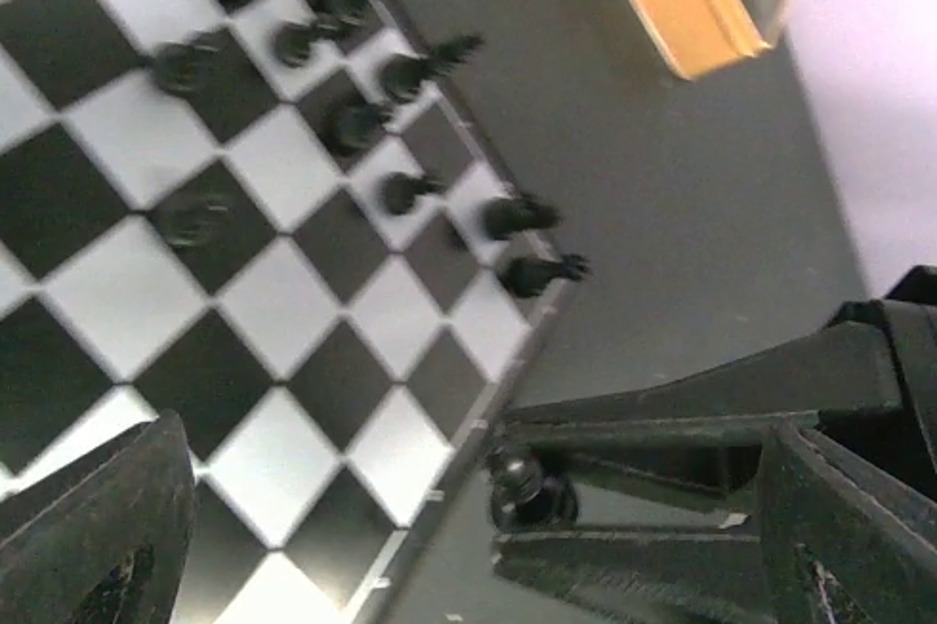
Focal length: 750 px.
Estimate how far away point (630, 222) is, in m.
0.41
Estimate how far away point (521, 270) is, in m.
0.30
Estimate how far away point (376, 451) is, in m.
0.24
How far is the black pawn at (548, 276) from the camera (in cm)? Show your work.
Physical size ≈ 3.4 cm
Opposite edges: (502, 278), (586, 275)
Size in pixels = √((586 - 502)² + (278 - 275)²) = 84 px
Depth = focal length × physical size / size in pixels = 750 × 3.4 / 84 = 30.4 cm
